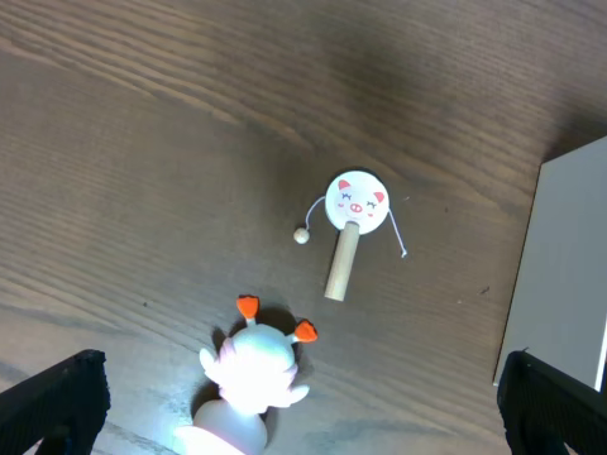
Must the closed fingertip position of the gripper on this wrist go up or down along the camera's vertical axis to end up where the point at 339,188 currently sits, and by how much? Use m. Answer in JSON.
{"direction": "up", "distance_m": 0.064}

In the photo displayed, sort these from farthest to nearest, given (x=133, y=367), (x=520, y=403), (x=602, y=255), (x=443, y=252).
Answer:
(x=443, y=252), (x=133, y=367), (x=602, y=255), (x=520, y=403)

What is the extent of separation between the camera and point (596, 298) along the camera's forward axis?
9.50 inches

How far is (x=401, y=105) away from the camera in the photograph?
1.136 feet

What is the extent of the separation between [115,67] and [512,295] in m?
0.374

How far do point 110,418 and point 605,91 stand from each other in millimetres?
488

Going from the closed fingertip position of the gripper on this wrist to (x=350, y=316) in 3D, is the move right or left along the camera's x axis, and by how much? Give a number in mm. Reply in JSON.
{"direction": "right", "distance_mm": 39}

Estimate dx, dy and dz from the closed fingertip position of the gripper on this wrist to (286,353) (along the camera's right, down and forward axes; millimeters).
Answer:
(-10, 51, 183)

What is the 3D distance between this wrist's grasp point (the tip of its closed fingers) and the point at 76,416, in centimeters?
4.7

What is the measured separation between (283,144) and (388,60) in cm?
11.8

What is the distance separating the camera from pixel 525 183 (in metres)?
0.345

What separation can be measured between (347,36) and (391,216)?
0.160 metres

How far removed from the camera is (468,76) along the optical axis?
1.162 ft

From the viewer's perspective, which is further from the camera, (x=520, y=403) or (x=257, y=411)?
(x=257, y=411)

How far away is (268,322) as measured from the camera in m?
0.316

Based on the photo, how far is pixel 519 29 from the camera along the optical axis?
363 mm

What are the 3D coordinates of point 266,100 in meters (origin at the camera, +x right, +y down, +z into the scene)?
(-0.031, -0.105, 0.339)

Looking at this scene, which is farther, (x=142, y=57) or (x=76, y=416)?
(x=142, y=57)

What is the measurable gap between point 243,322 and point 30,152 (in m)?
0.216

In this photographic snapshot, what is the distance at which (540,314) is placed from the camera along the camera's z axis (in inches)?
11.40

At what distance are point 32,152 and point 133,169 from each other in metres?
0.081

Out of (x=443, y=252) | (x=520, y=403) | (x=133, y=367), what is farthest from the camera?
(x=443, y=252)

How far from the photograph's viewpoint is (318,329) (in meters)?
0.318

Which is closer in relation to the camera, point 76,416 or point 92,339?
point 76,416

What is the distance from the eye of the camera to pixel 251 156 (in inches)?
13.06

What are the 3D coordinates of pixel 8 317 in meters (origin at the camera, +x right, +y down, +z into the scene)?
(-0.222, 0.068, 0.303)

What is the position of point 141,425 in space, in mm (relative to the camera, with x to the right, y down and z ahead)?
(-120, 146, 300)
